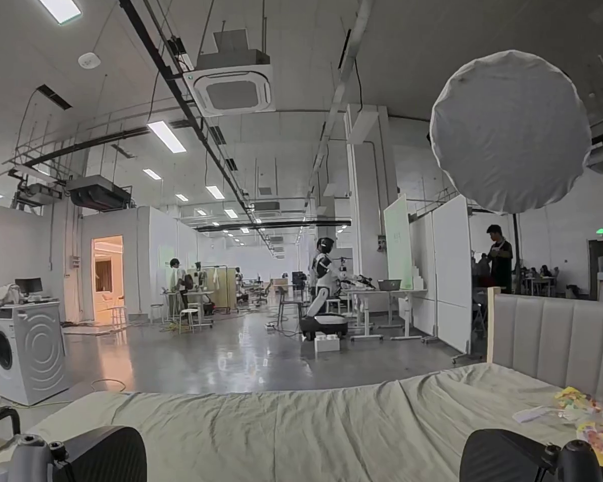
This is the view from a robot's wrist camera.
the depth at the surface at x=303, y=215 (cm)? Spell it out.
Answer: Eight hundred twenty-nine centimetres.
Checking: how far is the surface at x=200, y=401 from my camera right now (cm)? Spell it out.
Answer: Ninety-seven centimetres.
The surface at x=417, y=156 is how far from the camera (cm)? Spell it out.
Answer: Seven hundred forty-six centimetres.
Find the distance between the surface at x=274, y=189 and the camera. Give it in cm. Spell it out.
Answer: Eight hundred forty-nine centimetres.
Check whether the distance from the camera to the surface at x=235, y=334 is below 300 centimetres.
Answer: No.
